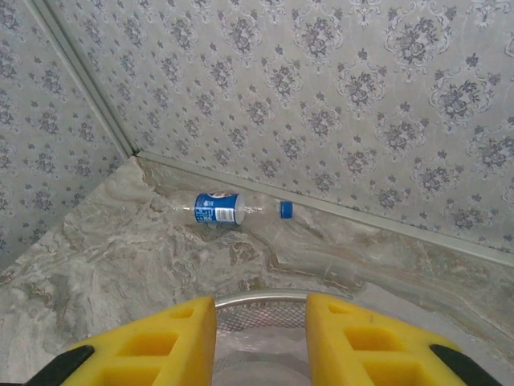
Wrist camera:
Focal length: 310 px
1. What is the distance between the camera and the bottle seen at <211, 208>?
approximately 55.4 centimeters
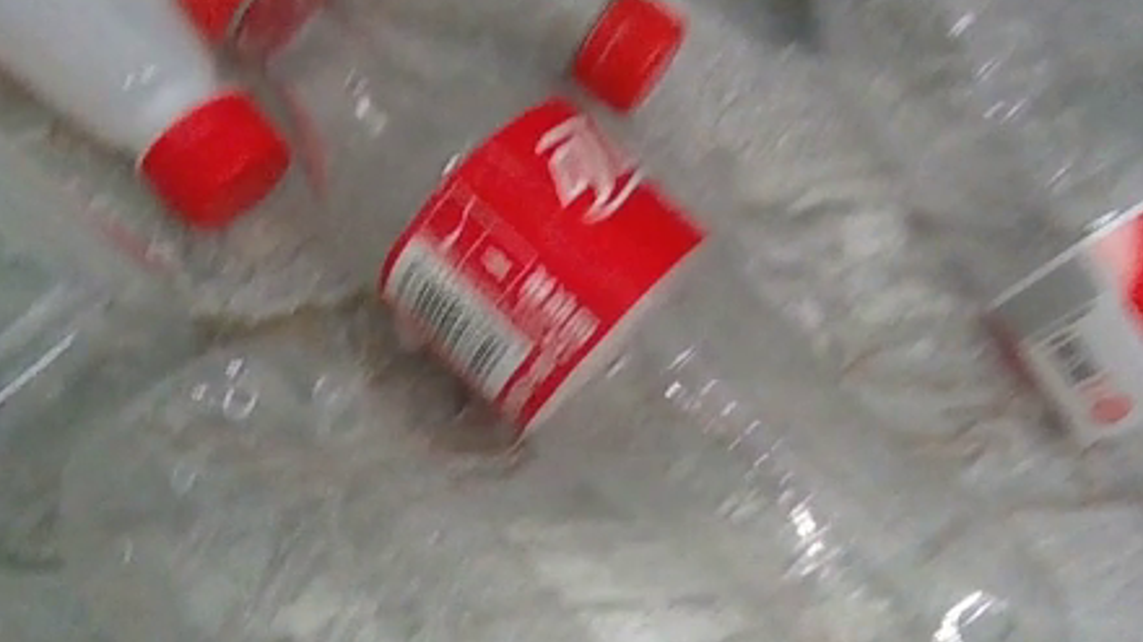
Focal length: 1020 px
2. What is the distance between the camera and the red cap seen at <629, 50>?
approximately 25.0 centimeters
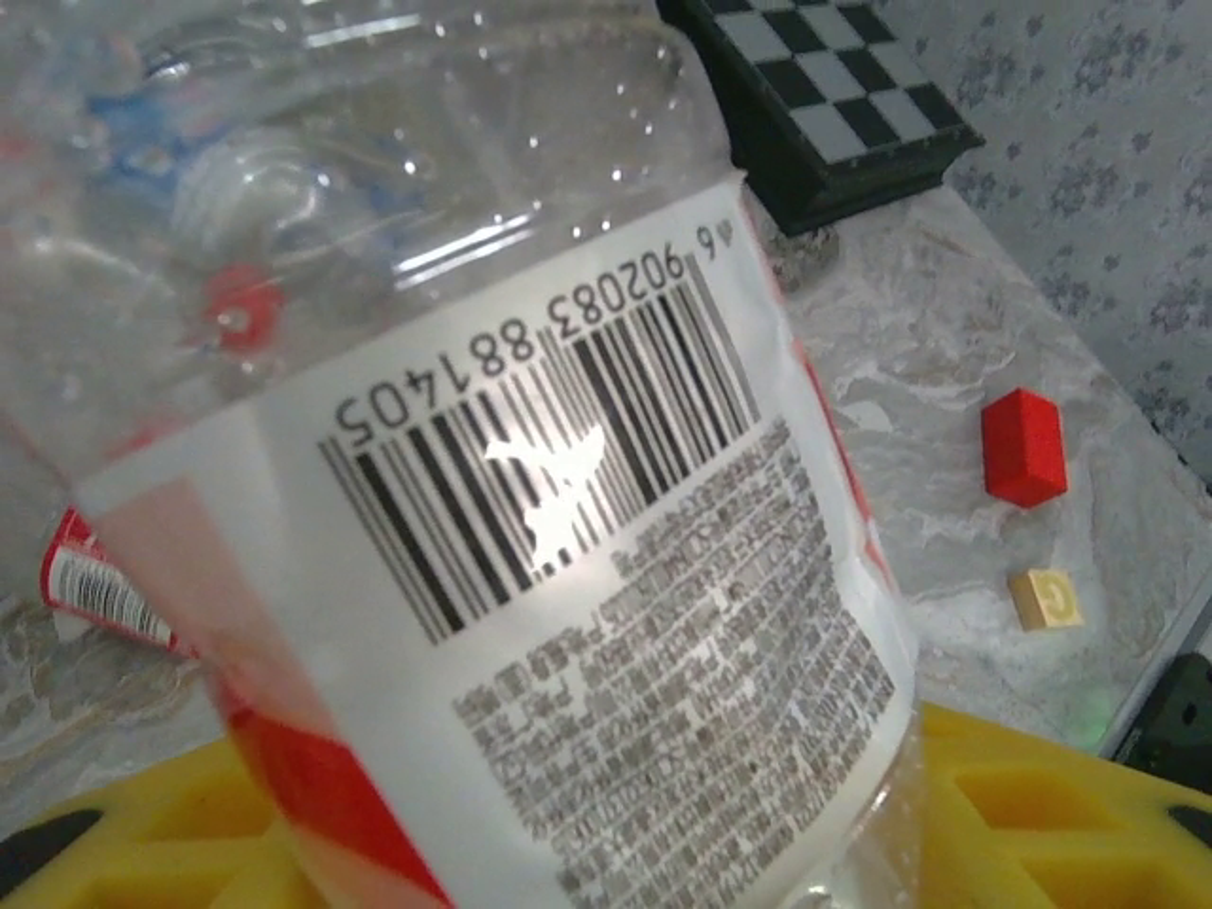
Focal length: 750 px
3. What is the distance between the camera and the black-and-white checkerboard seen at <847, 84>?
approximately 47.6 centimeters
